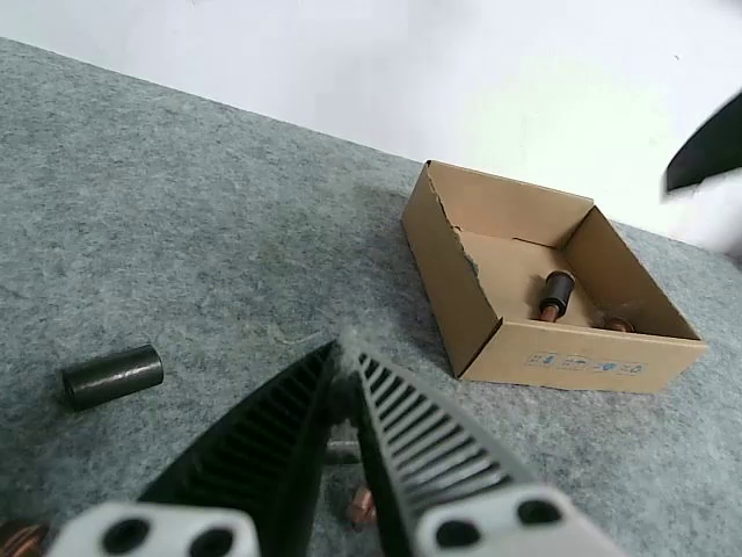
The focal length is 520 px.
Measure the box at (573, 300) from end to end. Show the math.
Actual size: about 18.1 cm
Endpoints: (415, 261), (694, 330)
Apparent size = sqrt((694 - 415)^2 + (330 - 261)^2) = 287 px
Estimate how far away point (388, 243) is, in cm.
36.7
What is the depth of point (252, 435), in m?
0.099
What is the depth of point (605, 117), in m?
0.474
